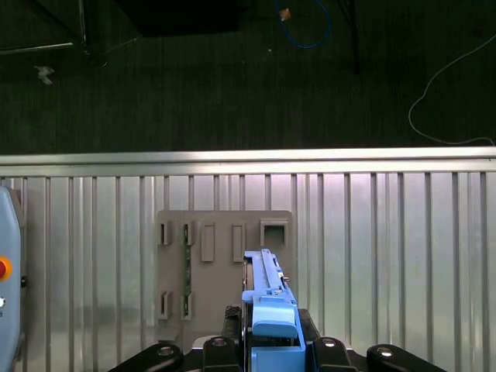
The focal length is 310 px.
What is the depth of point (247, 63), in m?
1.300
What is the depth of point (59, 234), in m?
0.490
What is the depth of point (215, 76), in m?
1.310
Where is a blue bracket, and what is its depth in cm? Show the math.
Location: (276, 317)
Edges: (252, 313), (297, 308)
Apparent size = sqrt((297 - 252)**2 + (313 - 308)**2) = 45 px
Real size ~ 1.8 cm
Distance = focal length * real size / apparent size = 310 * 1.8 / 45 = 12.4 cm
